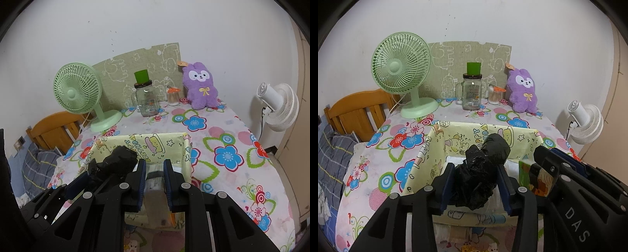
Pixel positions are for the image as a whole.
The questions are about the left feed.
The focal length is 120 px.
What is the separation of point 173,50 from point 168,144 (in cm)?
45.4

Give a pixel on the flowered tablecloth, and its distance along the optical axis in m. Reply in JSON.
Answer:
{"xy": [222, 135], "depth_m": 0.307}

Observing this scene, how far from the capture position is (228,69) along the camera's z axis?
18.21 inches

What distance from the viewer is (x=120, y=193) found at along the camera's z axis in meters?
0.071

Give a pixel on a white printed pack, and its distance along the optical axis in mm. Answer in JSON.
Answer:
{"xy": [153, 179], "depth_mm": 107}

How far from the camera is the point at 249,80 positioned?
0.474 meters

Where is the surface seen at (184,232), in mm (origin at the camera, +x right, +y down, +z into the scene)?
(52, 171, 148)

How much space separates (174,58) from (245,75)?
41.5 centimetres

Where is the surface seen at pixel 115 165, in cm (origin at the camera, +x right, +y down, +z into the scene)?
(-4.9, 4.1, 14.1)

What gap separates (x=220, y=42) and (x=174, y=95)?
1.228ft

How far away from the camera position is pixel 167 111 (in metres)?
0.492

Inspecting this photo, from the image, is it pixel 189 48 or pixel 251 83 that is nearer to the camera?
pixel 189 48

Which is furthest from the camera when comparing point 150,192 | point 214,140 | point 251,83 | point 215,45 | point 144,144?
point 251,83

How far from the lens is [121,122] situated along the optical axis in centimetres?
51.1

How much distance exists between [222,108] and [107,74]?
0.555 meters

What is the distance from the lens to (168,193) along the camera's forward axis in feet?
0.263

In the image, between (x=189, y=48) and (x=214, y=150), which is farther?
(x=189, y=48)

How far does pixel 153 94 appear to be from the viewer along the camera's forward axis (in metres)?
0.453

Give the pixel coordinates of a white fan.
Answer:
(277, 104)

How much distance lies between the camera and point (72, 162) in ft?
1.191
